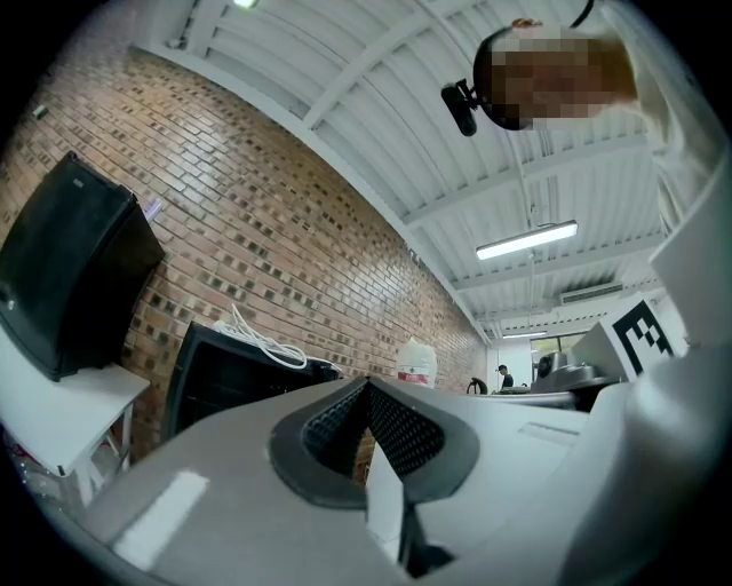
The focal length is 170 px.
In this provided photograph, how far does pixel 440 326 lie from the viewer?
2.197 metres

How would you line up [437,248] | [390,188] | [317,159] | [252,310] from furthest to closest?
[437,248], [390,188], [317,159], [252,310]

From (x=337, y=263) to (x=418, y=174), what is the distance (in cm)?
136.4

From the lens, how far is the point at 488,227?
1920mm

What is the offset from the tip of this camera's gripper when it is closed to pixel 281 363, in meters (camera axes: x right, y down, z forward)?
(-0.222, 0.131, 0.281)

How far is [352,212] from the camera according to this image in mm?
1339

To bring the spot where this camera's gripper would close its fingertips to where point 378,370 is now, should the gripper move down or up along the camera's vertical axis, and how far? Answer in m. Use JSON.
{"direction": "down", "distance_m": 0.536}

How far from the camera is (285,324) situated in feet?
2.642

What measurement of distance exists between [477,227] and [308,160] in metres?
2.101

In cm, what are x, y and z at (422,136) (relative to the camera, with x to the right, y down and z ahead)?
(51.2, -141.3, 123.2)

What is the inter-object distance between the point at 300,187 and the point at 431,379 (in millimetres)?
1546

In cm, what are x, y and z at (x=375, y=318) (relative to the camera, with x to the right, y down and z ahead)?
(6.8, 21.5, 129.1)

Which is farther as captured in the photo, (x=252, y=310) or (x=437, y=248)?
(x=437, y=248)

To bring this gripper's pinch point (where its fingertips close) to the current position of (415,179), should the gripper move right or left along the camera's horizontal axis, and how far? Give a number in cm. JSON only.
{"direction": "right", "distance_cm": 52.1}

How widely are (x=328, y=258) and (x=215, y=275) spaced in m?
0.645

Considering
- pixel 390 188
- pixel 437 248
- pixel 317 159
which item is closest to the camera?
pixel 317 159

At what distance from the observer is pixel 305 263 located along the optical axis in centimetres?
95.7

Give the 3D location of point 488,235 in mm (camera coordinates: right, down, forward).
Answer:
(1676, -759, 2022)

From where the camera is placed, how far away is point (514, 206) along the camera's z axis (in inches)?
60.79

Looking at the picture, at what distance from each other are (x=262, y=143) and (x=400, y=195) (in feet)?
4.947

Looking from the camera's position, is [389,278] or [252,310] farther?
[389,278]

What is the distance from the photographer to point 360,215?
139.9 cm

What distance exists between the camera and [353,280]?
120.3cm

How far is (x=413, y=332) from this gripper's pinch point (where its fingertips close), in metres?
1.649

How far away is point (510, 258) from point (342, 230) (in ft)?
8.738

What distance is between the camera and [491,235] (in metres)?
2.013

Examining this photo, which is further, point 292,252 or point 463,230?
point 463,230
